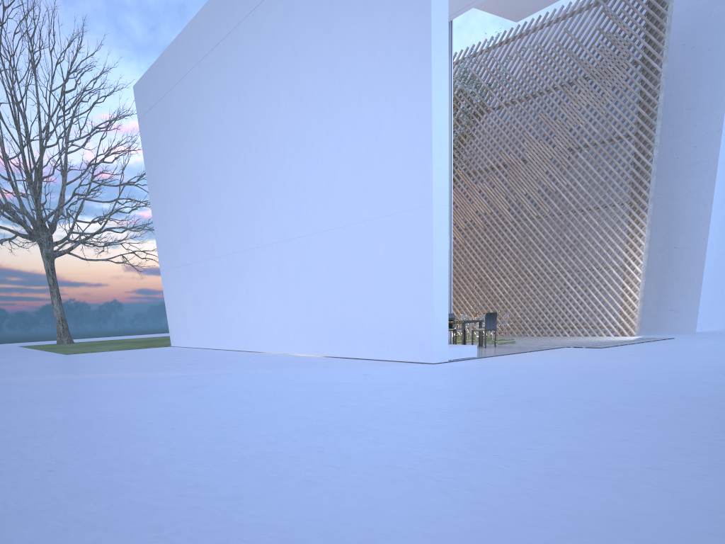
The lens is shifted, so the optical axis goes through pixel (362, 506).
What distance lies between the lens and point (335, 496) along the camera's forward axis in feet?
5.96

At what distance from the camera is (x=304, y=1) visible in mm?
5969

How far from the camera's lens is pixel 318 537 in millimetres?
1492

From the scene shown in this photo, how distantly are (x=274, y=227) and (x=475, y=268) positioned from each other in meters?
3.65

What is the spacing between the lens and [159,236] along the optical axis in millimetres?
10697

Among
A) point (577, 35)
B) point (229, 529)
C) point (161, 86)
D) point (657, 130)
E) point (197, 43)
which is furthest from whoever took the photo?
point (161, 86)

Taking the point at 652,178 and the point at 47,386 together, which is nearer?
the point at 47,386

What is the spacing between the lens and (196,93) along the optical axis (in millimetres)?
8287

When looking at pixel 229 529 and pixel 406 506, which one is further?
pixel 406 506

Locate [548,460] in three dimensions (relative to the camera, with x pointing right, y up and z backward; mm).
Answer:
(668, 164, -2095)

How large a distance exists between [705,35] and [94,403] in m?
8.76

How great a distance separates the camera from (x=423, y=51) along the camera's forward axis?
489 cm

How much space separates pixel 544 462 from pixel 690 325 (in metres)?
7.78

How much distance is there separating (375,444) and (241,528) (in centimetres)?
102

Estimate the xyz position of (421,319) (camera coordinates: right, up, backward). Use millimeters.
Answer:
(572, 1803, -5632)

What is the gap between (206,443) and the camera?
8.75 ft

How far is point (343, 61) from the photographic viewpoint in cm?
570

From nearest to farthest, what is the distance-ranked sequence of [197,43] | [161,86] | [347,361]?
[347,361] < [197,43] < [161,86]

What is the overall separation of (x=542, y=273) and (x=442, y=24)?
445cm

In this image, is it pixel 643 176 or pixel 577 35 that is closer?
pixel 643 176

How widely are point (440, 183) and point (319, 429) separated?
3.54 meters

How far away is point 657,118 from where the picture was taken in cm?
719

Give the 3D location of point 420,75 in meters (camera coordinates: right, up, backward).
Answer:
(0.49, 3.68, -4.97)
